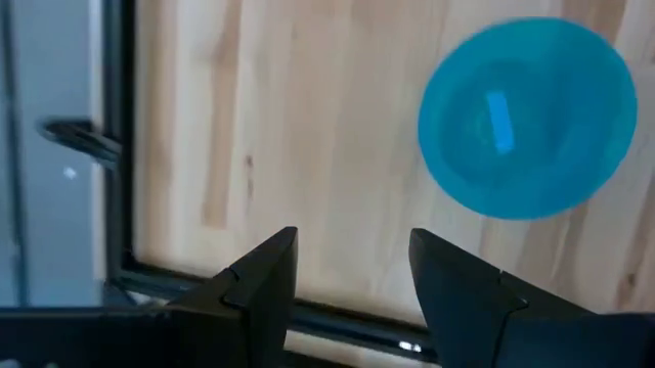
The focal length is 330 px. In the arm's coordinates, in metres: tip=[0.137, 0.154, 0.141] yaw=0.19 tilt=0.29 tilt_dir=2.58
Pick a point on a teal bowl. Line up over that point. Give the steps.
Teal bowl: pixel (527, 118)
Going straight down, the gripper lands at: (386, 181)
Error right in the image: about 0.099 m
Error up in the image: about 0.048 m
Image right, in the arm's axes = (cos(yaw), sin(yaw)) = (cos(0.19), sin(0.19)) = (0.982, 0.189)
Image up, in the arm's axes = (-sin(yaw), cos(yaw)) = (-0.189, 0.982)
Move = error right * image right + error up * image up = 0.099 * (0.982, 0.189) + 0.048 * (-0.189, 0.982) = (0.088, 0.066) m
New position = tip + move = (0.137, 0.154) + (0.088, 0.066) = (0.225, 0.220) m
Distance to move = sqrt(0.088^2 + 0.066^2) = 0.110 m
Lined up before the move (within 0.02 m)? 0.110 >= 0.02, so no
